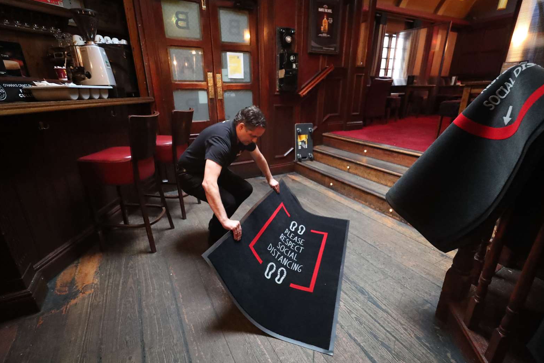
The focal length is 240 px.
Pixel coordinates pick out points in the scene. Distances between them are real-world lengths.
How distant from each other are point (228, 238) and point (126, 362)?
2.29 ft

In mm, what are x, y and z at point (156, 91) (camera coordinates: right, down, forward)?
(-1308, -1013, 2677)

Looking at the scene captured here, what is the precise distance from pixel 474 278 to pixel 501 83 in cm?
101

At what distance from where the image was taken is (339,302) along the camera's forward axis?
4.43ft

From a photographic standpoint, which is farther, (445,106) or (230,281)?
(445,106)

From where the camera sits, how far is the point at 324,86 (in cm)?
365

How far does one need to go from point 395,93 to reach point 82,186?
7.70 metres

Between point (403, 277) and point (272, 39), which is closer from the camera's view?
point (403, 277)

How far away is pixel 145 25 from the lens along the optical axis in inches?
96.6

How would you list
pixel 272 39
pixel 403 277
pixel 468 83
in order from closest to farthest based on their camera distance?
pixel 403 277, pixel 468 83, pixel 272 39

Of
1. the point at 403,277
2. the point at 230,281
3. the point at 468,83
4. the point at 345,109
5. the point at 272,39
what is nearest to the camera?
the point at 230,281

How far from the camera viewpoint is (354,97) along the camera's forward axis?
4.02 metres

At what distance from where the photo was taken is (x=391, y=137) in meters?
3.71

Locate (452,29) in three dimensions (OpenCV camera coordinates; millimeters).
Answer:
(5873, -4943, 7776)

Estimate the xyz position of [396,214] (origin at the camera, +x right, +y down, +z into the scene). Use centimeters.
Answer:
(123, 33, 233)

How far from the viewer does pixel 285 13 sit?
9.93ft

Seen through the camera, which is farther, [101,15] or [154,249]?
[101,15]

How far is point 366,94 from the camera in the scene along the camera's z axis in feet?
15.3

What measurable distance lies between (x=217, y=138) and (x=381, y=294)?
1384 millimetres

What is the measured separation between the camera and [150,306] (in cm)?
135

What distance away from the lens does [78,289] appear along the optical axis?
1465 mm

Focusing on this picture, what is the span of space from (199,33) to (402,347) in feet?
10.8

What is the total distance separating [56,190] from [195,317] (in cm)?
133
